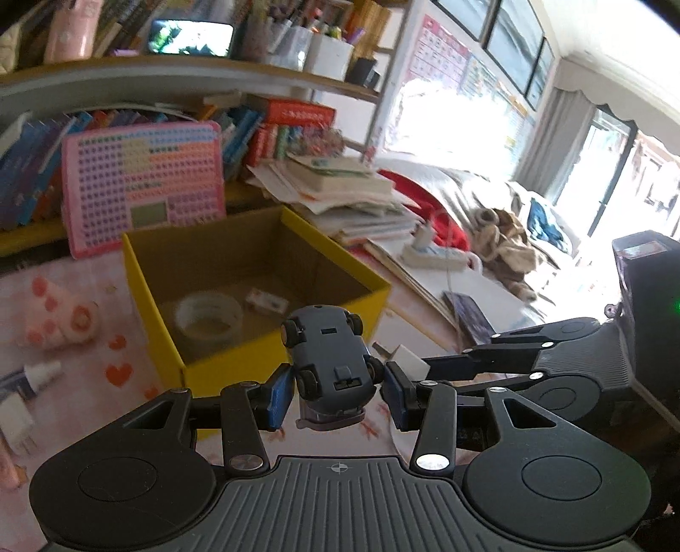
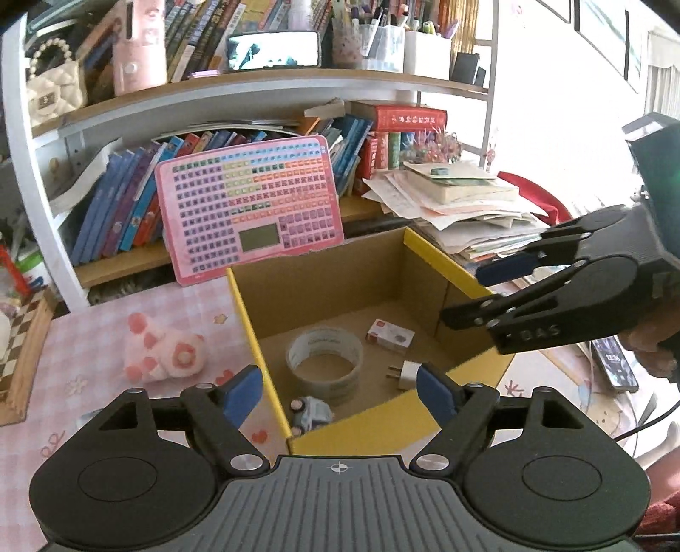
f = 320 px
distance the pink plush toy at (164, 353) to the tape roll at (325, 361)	19.0cm
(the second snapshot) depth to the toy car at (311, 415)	27.5cm
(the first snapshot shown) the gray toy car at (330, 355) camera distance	14.6cm
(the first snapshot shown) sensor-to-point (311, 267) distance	43.7cm
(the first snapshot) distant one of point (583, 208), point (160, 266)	point (583, 208)
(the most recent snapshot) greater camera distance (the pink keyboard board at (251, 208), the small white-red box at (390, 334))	the pink keyboard board
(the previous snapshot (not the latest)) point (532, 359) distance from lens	16.8cm
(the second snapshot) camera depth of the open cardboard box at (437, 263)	36.7cm
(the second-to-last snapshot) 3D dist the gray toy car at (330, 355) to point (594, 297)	413.7cm
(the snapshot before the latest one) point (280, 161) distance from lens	72.3cm
